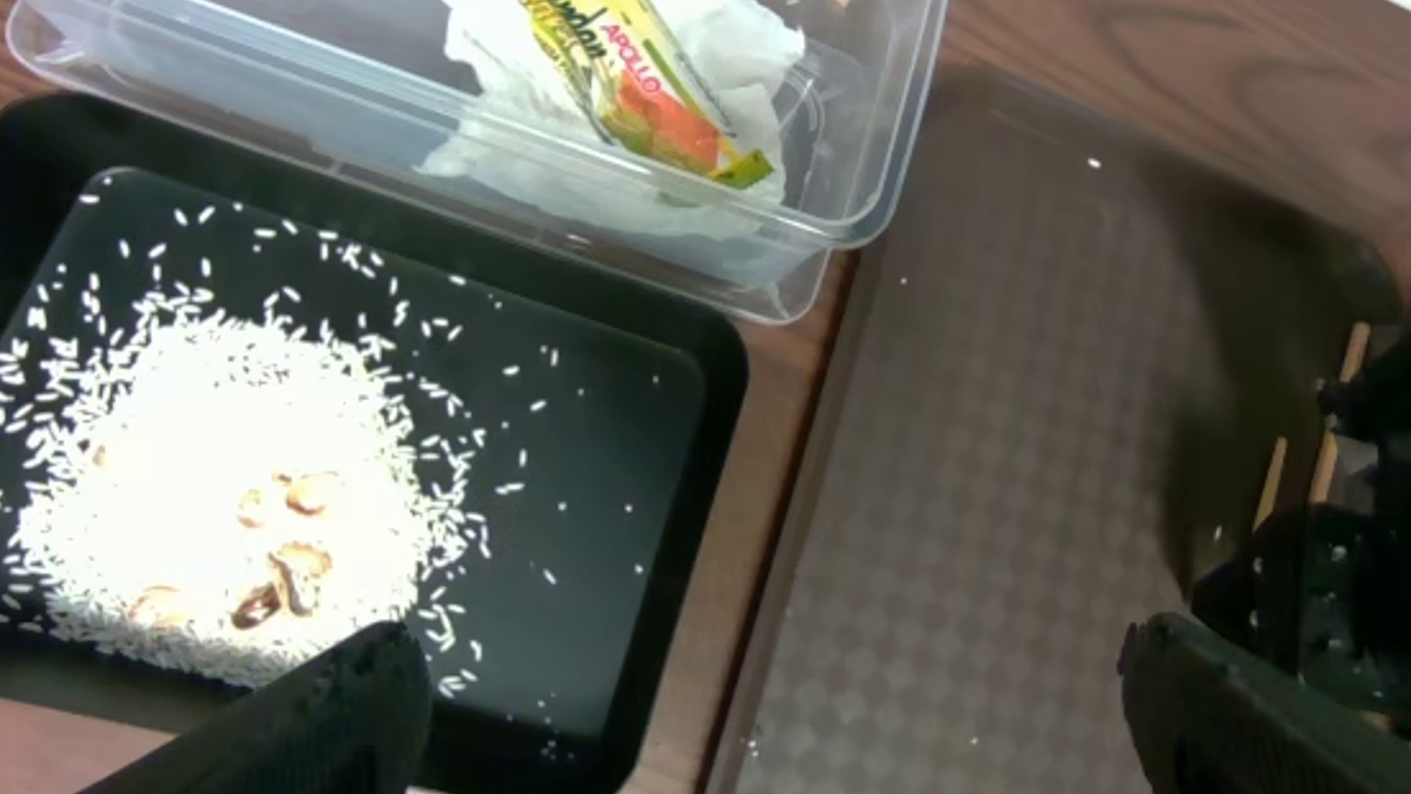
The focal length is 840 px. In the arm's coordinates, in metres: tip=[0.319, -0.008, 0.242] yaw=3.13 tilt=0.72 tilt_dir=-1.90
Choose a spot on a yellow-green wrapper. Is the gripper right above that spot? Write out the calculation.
Yellow-green wrapper: at (626, 47)
Spot straight below the gripper: (598, 584)
Gap right in the image ≈ -0.003 m
Gap up in the image ≈ 0.208 m
Image right, in the arm's axes = (cos(yaw), sin(yaw)) = (cos(3.13), sin(3.13)) = (-1.000, 0.012)
Image up, in the arm's axes = (-sin(yaw), cos(yaw)) = (-0.012, -1.000)
Move = gap right × image right + gap up × image up = -0.003 × (-1.000, 0.012) + 0.208 × (-0.012, -1.000) = (0.001, -0.208) m
New position = tip + move = (0.319, -0.008) + (0.001, -0.208) = (0.320, -0.216) m
Distance to move = √(0.001² + (-0.208)²) = 0.208 m
Lined up (within 0.02 m)? 0.208 ≥ 0.02, so no
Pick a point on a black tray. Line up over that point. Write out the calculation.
Black tray: at (608, 418)
Spot straight below the gripper: (598, 584)
Gap right in the image ≈ 0.000 m
Gap up in the image ≈ 0.066 m
Image right, in the arm's axes = (cos(yaw), sin(yaw)) = (cos(3.13), sin(3.13)) = (-1.000, 0.012)
Image up, in the arm's axes = (-sin(yaw), cos(yaw)) = (-0.012, -1.000)
Move = gap right × image right + gap up × image up = 0.000 × (-1.000, 0.012) + 0.066 × (-0.012, -1.000) = (-0.001, -0.066) m
New position = tip + move = (0.319, -0.008) + (-0.001, -0.066) = (0.318, -0.074) m
Distance to move = √((-0.001)² + (-0.066)²) = 0.066 m
Lined up to begin with (within 0.02 m)? 0.066 ≥ 0.02, so no
